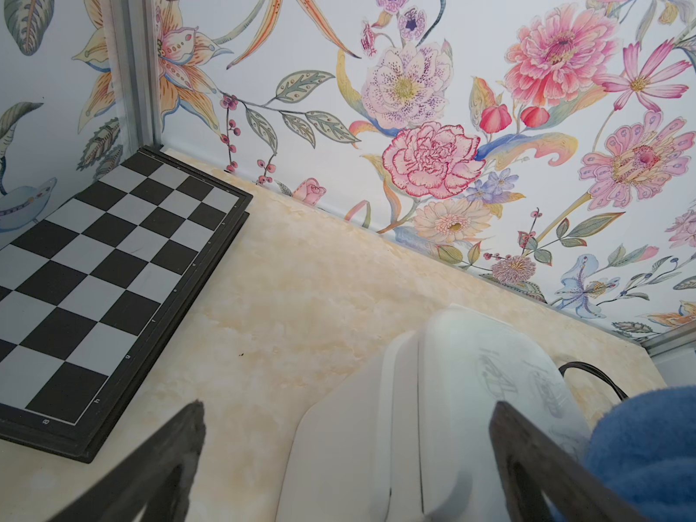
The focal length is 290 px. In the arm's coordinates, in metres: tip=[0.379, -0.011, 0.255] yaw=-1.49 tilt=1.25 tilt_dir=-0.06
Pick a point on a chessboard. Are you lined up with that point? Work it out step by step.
Chessboard: at (55, 325)
Where the gripper would land if it went straight down: (241, 500)
Error right in the picture ≈ -0.185 m
Error up in the picture ≈ 0.100 m
Picture right, in the arm's axes = (cos(yaw), sin(yaw)) = (cos(-1.49), sin(-1.49)) = (0.081, -0.997)
Picture up, in the arm's axes = (-sin(yaw), cos(yaw)) = (0.997, 0.081)
Move = error right × picture right + error up × picture up = -0.185 × (0.081, -0.997) + 0.100 × (0.997, 0.081) = (0.085, 0.193) m
Goal = tip + move = (0.379, -0.011) + (0.085, 0.193) = (0.464, 0.182) m
Distance to move = √(0.085² + 0.193²) = 0.211 m
Lined up (within 0.02 m)? 0.211 ≥ 0.02, so no
